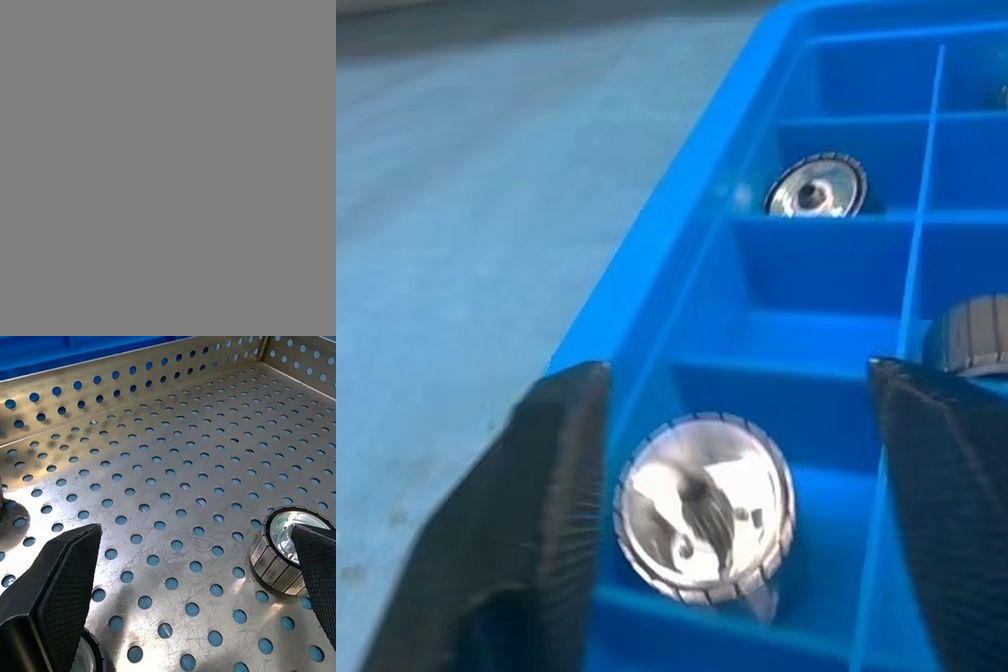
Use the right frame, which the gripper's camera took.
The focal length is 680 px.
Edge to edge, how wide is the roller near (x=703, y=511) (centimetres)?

3.5

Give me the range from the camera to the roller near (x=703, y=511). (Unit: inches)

5.3

